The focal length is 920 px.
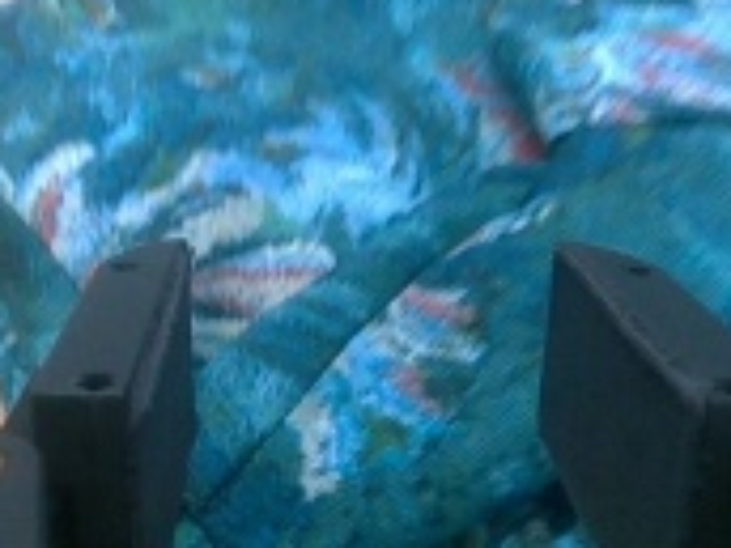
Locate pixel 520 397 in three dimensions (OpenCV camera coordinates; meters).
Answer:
(0.023, 0.018, 0.139)

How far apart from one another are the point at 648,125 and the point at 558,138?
17mm

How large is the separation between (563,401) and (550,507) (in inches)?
1.43

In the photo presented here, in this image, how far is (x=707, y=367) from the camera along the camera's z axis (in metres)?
0.08

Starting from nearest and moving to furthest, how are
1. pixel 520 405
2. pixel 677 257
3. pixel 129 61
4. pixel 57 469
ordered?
pixel 57 469 < pixel 520 405 < pixel 677 257 < pixel 129 61

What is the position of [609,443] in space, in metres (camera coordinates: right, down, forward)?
(0.023, 0.016, 0.090)

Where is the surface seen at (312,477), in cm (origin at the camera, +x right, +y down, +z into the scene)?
(-0.8, 3.1, 13.9)

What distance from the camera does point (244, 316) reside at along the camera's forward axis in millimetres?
160

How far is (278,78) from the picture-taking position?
187 mm

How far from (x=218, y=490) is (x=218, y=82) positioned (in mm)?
89

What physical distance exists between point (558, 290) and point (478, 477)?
40 millimetres

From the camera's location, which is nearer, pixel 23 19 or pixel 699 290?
pixel 699 290

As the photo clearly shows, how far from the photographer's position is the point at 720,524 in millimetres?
77

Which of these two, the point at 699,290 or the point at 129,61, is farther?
the point at 129,61

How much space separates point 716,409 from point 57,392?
0.05 m

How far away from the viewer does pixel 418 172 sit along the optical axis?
179 millimetres

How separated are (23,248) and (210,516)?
0.07 meters

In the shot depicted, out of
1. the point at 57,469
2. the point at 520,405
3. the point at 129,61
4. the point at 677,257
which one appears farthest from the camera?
the point at 129,61

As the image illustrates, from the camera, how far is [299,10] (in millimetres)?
194

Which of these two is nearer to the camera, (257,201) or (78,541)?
(78,541)

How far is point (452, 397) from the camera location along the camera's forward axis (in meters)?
0.14

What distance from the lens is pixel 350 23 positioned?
0.20 metres

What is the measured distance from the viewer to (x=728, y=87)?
184mm
